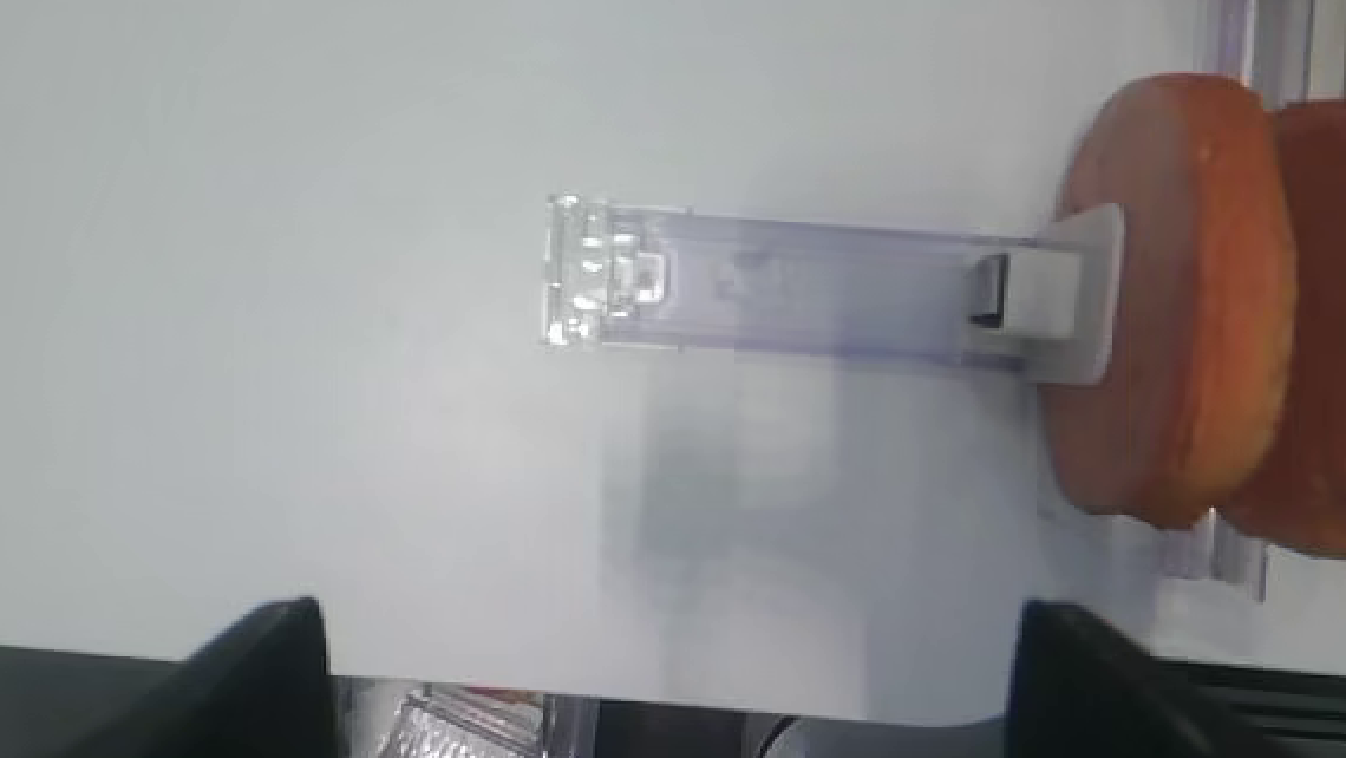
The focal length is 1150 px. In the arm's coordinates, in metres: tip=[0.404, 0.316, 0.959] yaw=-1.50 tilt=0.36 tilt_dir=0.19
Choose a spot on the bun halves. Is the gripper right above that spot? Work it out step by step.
Bun halves: at (1179, 315)
Where the gripper would land: (691, 469)
Gap right in the picture ≈ 0.091 m
Gap up in the picture ≈ 0.037 m
Picture right, in the arm's axes = (cos(yaw), sin(yaw)) = (cos(-1.50), sin(-1.50)) = (0.071, -0.997)
Picture up, in the arm's axes = (-sin(yaw), cos(yaw)) = (0.997, 0.071)
Move = gap right × picture right + gap up × picture up = 0.091 × (0.071, -0.997) + 0.037 × (0.997, 0.071) = (0.043, -0.088) m
Goal = tip + move = (0.404, 0.316) + (0.043, -0.088) = (0.447, 0.228) m
Distance to move = √(0.043² + (-0.088)²) = 0.098 m
Lined up (within 0.02 m)? 0.098 ≥ 0.02, so no
